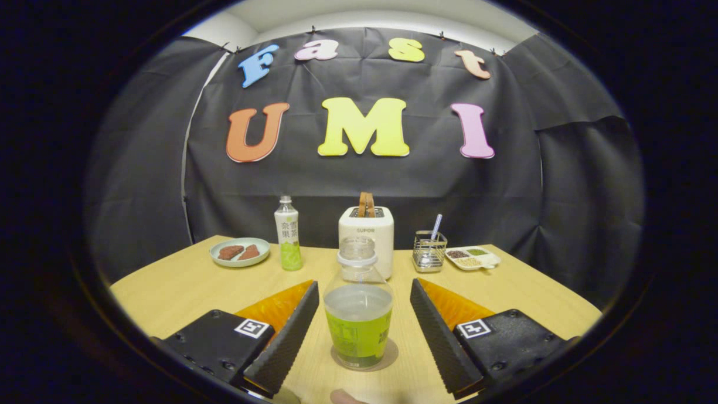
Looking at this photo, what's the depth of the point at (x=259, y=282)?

37.1cm

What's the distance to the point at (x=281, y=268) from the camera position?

45.8cm

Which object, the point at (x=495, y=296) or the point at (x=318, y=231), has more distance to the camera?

the point at (x=318, y=231)

